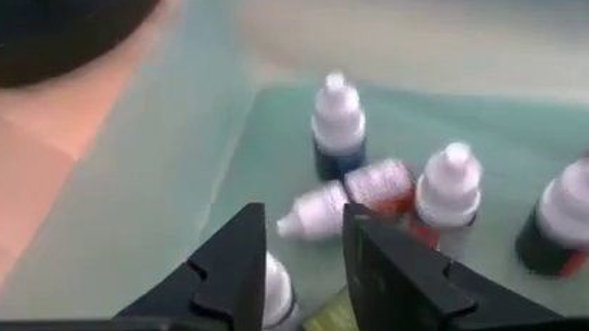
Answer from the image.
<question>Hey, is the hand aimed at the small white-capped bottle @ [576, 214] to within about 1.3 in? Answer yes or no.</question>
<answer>no</answer>
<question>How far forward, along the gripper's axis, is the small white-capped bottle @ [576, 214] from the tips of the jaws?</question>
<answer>1.2 cm</answer>
